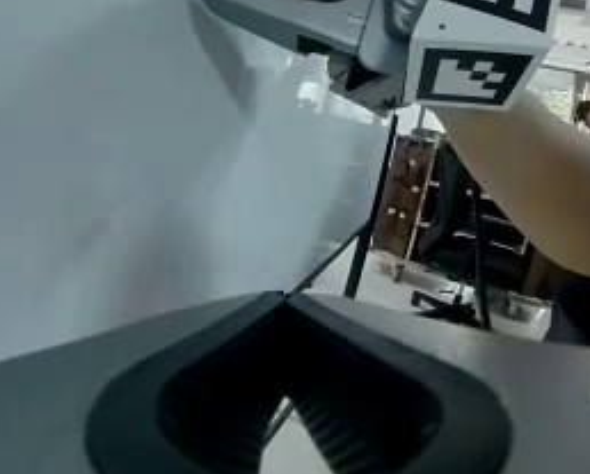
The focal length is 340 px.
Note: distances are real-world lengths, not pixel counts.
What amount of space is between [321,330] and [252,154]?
24.3cm

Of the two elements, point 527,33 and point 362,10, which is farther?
point 362,10

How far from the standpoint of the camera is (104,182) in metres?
0.179

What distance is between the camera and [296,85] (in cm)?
34.2

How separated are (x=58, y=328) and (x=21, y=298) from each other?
36 mm

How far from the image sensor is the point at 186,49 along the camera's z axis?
0.191 metres

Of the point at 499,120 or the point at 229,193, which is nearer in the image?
the point at 499,120

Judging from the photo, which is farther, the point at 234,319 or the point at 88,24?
the point at 88,24

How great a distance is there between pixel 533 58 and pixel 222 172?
233 millimetres

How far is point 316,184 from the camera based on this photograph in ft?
1.667

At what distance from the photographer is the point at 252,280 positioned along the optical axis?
0.414m

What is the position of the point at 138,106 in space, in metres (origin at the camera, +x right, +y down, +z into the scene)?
(-0.092, -0.071, 0.178)

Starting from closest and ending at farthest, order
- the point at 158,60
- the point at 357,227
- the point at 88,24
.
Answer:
the point at 88,24 < the point at 158,60 < the point at 357,227

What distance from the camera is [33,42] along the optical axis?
0.110 meters

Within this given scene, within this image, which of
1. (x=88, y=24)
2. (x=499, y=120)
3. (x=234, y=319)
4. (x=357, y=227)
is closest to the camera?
(x=234, y=319)

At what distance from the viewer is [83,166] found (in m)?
0.163

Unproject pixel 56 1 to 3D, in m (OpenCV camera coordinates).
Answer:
(-0.109, -0.097, 0.108)

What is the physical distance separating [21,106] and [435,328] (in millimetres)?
175

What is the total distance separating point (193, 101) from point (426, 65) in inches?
6.07

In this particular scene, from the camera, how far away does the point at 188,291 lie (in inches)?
11.77

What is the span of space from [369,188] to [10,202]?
33.45 inches

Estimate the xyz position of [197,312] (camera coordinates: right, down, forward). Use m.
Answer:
(-0.028, 0.023, 0.103)

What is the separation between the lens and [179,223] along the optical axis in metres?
0.254
